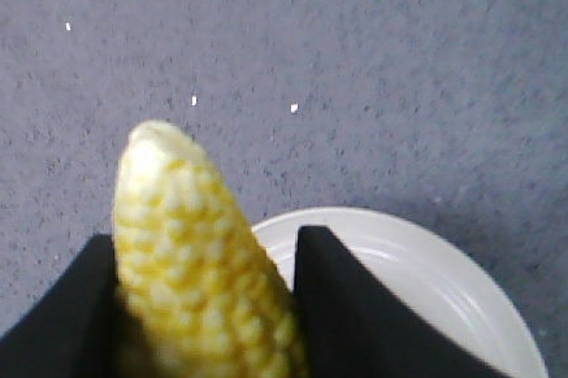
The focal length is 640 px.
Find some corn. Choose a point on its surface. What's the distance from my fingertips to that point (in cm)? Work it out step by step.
Where the fingertips would meet: pixel (208, 273), depth: about 12.0 cm
Corn: pixel (211, 350), depth: about 10.0 cm
Forward = object depth - fingertip depth = 10.0 - 12.0 = -2.0 cm
Right of the fingertips: about 0.0 cm
Down from the fingertips: about 0.7 cm
Total distance = sqrt(forward^2 + right^2 + down^2) = sqrt((-2.0)^2 + 0.0^2 + 0.7^2) = 2.1 cm
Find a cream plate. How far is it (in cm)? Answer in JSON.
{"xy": [438, 282], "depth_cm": 35.0}
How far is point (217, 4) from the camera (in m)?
0.51
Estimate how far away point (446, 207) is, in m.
0.39
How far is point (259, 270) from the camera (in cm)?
10.8
